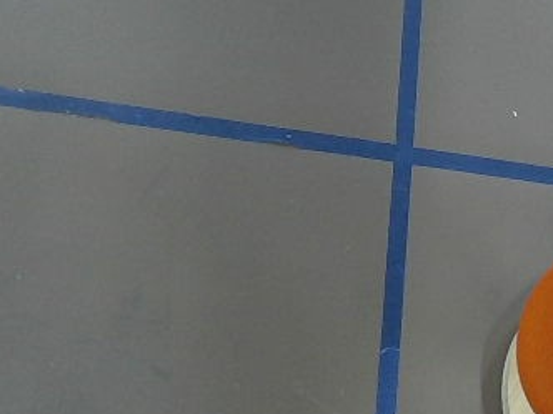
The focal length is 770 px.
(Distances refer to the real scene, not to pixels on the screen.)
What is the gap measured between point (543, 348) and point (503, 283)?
148 millimetres

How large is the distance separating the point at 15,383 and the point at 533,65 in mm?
310

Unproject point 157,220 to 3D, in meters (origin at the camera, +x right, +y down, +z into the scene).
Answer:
(-0.057, 0.007, 0.383)

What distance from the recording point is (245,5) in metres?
0.417

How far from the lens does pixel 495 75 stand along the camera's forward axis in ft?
1.366

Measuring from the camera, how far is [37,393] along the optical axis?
14.14 inches

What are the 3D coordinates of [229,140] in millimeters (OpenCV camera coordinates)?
(-23, -33, 396)

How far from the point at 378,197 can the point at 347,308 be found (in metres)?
0.060

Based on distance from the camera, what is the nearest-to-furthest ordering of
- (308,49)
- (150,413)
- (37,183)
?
1. (150,413)
2. (37,183)
3. (308,49)

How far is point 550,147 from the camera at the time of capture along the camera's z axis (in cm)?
40.7

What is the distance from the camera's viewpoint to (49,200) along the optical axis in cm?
38.3

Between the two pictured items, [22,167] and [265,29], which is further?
[265,29]

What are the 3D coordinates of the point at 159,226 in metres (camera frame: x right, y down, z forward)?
(-0.056, 0.010, 0.382)

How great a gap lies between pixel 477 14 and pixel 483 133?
0.071m

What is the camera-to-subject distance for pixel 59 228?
37.9cm

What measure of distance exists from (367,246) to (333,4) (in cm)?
13.5

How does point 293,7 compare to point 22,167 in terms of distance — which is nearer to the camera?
point 22,167

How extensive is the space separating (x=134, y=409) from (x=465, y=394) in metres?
0.158

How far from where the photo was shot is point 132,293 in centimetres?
37.3

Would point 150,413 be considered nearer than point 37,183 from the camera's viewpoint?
Yes

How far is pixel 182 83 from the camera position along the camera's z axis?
403mm

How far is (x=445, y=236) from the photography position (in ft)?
1.279

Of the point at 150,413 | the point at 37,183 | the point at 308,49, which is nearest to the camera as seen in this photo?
the point at 150,413
